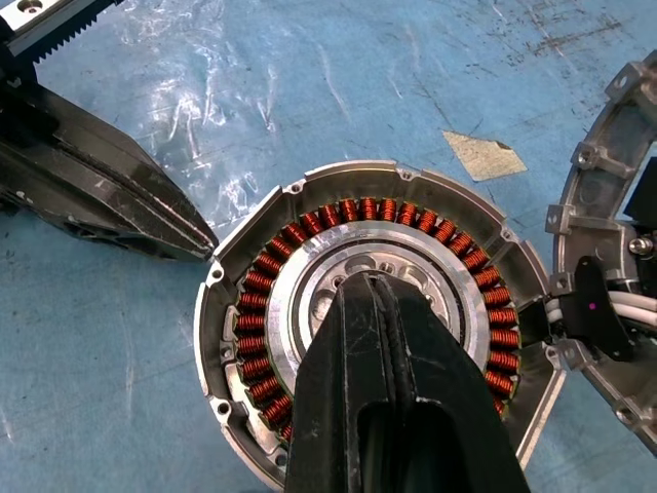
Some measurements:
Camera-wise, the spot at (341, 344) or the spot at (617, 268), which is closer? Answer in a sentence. Looking at the spot at (341, 344) and the spot at (617, 268), the camera sits closer to the spot at (341, 344).
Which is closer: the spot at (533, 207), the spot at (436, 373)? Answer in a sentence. When the spot at (533, 207) and the spot at (436, 373) are compared by distance to the camera, the closer is the spot at (436, 373).
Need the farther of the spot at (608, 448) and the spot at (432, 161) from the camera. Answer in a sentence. Looking at the spot at (608, 448) and the spot at (432, 161), the one further back is the spot at (432, 161).
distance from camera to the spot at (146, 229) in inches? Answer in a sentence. The distance from the camera to the spot at (146, 229) is 4.4in.
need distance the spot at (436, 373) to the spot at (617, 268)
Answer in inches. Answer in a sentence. Measured in 3D, the distance from the spot at (436, 373) to the spot at (617, 268) is 2.5in.
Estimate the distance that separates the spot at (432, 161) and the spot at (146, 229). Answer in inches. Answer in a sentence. Measured in 3D, the distance from the spot at (432, 161) to the spot at (146, 229) is 4.5in.
